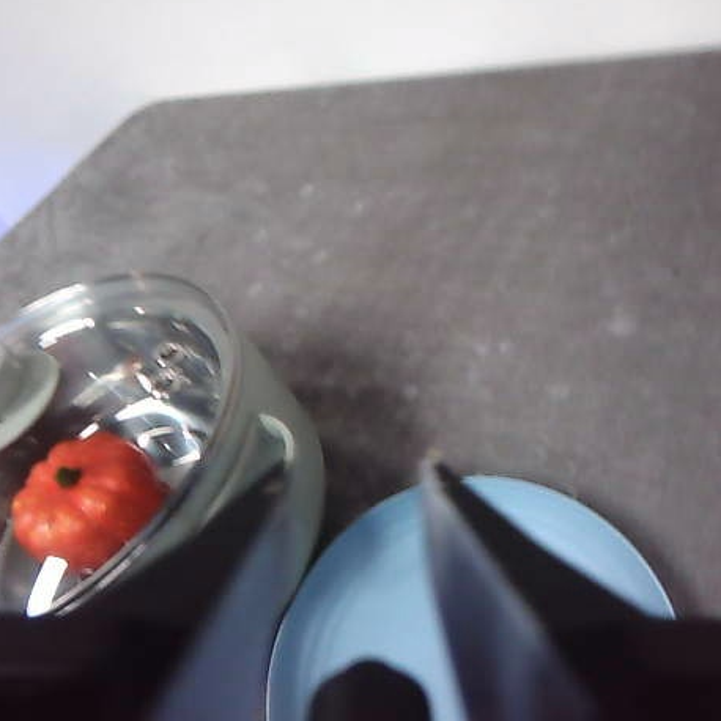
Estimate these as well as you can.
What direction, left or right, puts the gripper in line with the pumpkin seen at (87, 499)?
left
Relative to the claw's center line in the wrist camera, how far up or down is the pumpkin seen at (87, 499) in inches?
5.9 down
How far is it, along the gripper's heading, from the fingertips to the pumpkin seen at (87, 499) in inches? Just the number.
8.5
